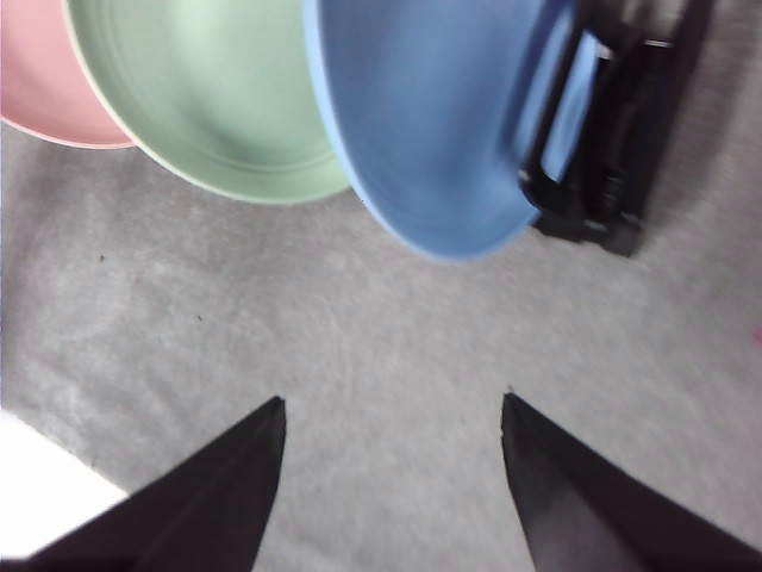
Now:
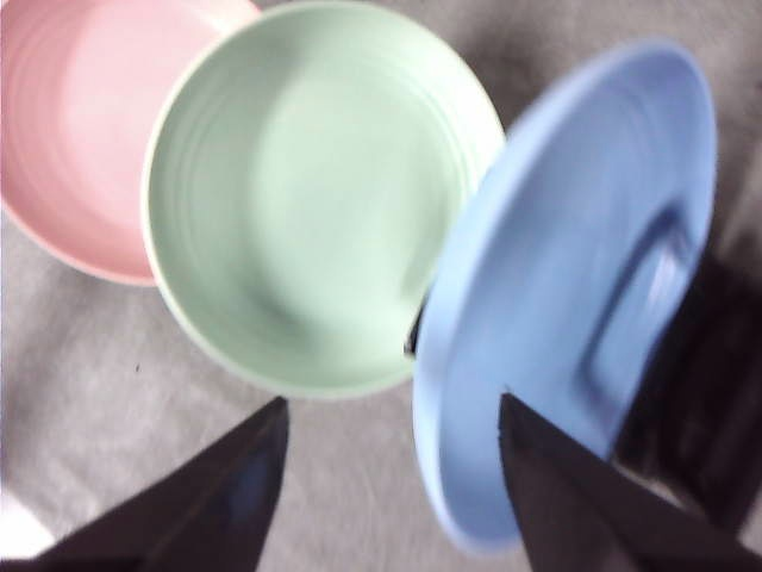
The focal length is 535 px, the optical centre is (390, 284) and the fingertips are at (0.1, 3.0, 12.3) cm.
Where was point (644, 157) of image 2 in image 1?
out of view
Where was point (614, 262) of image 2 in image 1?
[522, 32]
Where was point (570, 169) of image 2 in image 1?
out of view
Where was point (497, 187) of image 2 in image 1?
out of view
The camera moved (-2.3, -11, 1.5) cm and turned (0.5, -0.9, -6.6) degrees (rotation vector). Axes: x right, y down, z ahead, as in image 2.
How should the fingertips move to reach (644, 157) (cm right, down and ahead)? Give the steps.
Same point in image 1: out of view, so can't triangulate
Depth by eye: about 21.8 cm
Right of the camera = (x - centre x) * depth / focal length = (644 - 390) * 21.8 / 535 = 10.3 cm
Down from the camera = (y - centre y) * depth / focal length = (157 - 284) * 21.8 / 535 = -5.2 cm
Offset = (right, down, depth) - fingertips = (10.3, -5.2, 21.8) - (0.1, 3.0, 12.3) = (10.2, -8.2, 9.5) cm
Between the fingers? no
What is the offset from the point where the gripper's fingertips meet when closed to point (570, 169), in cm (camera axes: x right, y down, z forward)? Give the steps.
Same point in image 1: out of view, so can't triangulate
Depth by eye: about 18.9 cm
Right of the camera = (x - centre x) * depth / focal length = (570 - 390) * 18.9 / 535 = 6.4 cm
Down from the camera = (y - centre y) * depth / focal length = (169 - 284) * 18.9 / 535 = -4.1 cm
Offset = (right, down, depth) - fingertips = (6.4, -4.1, 18.9) - (0.1, 3.0, 12.3) = (6.3, -7.1, 6.6) cm
Between the fingers? no
